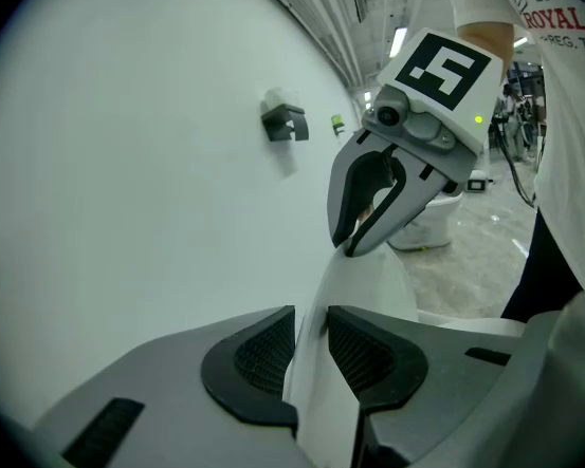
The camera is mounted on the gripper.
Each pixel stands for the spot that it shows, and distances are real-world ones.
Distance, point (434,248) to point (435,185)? 136.3 cm
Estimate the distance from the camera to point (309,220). 73.1 cm
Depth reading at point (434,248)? 98.7 cm
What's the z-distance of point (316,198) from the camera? 82.9 cm
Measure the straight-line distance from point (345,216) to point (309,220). 59.8 cm
